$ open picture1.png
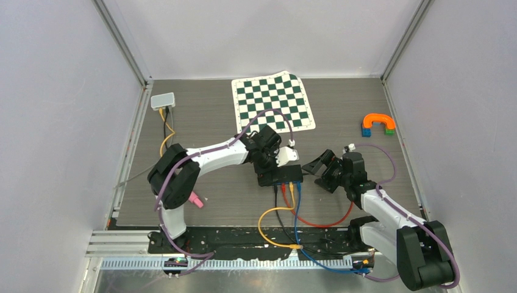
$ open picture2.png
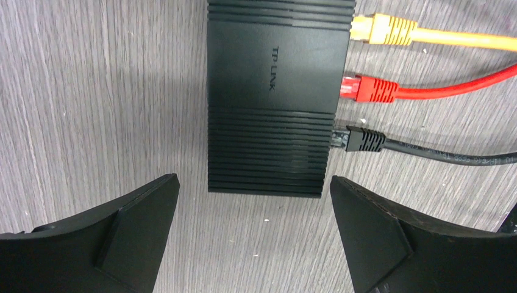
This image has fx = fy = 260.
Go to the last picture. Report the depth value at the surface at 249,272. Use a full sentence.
The surface at 249,272 sits 21.1 cm from the camera.

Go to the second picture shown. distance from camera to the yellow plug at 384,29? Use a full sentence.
In camera coordinates, the yellow plug at 384,29 has a depth of 12.5 cm.

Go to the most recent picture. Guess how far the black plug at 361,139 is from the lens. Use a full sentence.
The scene depth at the black plug at 361,139 is 14.7 cm.

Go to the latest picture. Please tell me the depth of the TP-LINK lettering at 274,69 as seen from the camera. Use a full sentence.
The TP-LINK lettering at 274,69 sits 12.4 cm from the camera.

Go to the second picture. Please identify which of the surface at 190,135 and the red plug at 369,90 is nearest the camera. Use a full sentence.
In the comparison between the surface at 190,135 and the red plug at 369,90, the closer to the camera is the red plug at 369,90.

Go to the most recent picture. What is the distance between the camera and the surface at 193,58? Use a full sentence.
The z-distance from the camera to the surface at 193,58 is 14.7 cm.

